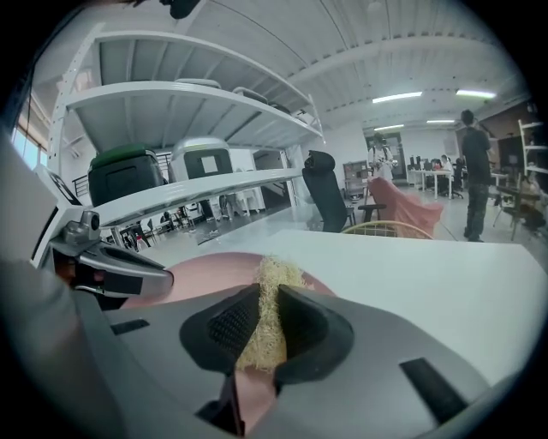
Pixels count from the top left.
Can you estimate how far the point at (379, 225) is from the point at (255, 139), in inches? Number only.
46.9

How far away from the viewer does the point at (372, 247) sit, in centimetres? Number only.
25.8

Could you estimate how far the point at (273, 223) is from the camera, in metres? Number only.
1.144

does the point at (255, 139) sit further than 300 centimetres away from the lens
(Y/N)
N

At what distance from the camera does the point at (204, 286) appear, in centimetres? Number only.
14.1

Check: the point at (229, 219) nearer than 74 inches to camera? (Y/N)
N

